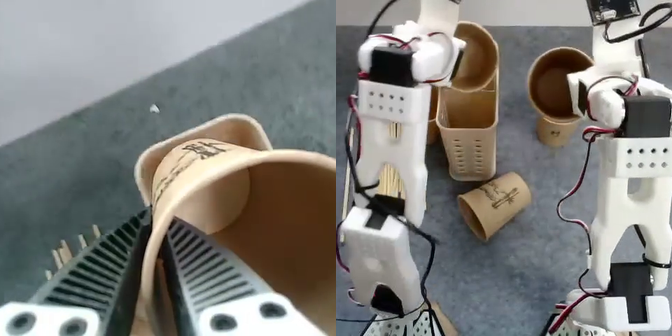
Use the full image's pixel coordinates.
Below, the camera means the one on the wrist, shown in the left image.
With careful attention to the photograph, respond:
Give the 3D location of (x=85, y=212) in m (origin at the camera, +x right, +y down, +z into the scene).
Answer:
(-0.091, 0.049, 0.353)

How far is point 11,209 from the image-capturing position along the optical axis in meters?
0.365

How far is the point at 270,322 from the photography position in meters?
0.072

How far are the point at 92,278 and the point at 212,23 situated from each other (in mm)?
355

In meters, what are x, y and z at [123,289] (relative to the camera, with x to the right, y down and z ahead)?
(-0.013, 0.037, 0.097)

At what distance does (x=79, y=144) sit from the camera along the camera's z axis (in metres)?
0.386

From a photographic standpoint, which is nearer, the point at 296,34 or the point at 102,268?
the point at 102,268

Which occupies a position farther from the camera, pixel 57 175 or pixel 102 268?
pixel 57 175

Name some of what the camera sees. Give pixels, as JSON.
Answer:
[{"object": "cup", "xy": [263, 210]}]

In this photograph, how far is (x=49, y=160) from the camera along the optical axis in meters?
0.385

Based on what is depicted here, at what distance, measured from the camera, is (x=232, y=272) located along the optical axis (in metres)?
0.091

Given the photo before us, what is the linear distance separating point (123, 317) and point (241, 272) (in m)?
0.038

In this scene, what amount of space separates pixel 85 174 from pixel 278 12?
29.5 centimetres

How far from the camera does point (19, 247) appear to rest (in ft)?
1.137

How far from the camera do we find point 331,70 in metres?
0.345

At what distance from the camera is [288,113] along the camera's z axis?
1.086 ft
